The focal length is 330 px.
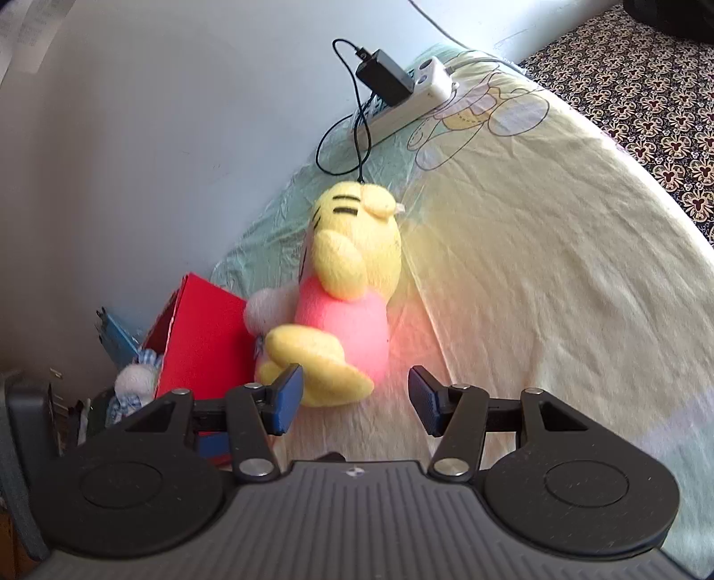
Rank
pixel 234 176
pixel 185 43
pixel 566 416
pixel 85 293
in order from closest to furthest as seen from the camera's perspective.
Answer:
pixel 566 416 → pixel 185 43 → pixel 234 176 → pixel 85 293

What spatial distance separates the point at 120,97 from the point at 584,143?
0.781 metres

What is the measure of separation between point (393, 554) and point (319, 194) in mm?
541

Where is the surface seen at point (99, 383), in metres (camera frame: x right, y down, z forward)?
(-1.316, 0.474, 1.266)

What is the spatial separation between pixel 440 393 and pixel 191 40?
68.9cm

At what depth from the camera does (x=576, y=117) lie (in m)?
0.221

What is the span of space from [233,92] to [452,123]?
44.1cm

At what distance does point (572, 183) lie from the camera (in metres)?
0.201

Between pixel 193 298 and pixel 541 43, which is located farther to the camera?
pixel 541 43

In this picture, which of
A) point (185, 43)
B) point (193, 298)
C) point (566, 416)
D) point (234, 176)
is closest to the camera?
point (566, 416)

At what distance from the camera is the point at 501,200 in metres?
0.249

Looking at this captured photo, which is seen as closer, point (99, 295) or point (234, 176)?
point (234, 176)

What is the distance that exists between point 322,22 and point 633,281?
61.0 cm

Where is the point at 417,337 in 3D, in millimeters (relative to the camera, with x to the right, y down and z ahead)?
(47, 36, 254)

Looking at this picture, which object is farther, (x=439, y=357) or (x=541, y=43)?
(x=541, y=43)

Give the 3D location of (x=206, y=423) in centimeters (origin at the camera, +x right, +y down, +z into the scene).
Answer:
(-4.3, 3.8, 8.3)

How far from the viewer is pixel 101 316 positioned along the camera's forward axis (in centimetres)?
90.7

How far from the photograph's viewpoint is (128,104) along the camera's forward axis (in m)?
0.488

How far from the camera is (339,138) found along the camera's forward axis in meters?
0.591

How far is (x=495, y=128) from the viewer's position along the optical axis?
0.289 meters

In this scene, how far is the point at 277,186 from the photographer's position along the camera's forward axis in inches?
27.64

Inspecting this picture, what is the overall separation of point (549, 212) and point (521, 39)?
55.8cm

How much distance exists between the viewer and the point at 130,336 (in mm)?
927
